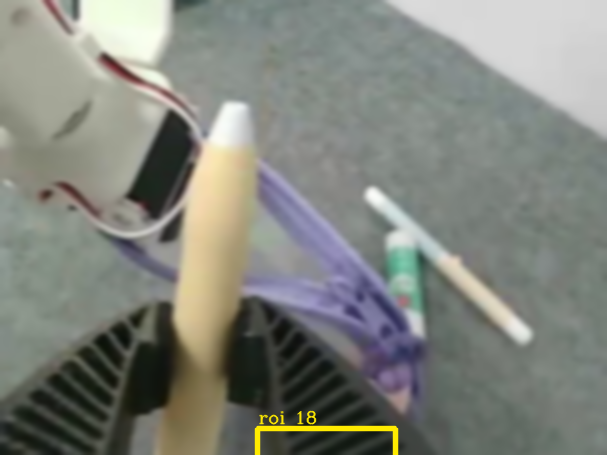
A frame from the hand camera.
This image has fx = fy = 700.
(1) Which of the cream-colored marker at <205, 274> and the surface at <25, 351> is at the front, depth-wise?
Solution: the cream-colored marker at <205, 274>
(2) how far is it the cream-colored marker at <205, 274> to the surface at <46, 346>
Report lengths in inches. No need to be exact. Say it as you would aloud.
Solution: thirteen inches
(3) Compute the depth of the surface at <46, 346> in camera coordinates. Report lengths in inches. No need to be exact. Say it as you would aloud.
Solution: sixteen inches
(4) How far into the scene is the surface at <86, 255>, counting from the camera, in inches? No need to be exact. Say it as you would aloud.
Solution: eighteen inches
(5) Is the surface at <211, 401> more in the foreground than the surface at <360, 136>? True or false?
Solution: true
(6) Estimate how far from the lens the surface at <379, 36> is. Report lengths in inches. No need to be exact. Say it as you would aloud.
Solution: twenty-four inches
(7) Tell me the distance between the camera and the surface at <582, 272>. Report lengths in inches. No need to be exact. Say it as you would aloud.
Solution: eighteen inches
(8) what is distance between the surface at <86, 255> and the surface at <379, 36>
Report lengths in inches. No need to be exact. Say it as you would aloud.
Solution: twelve inches
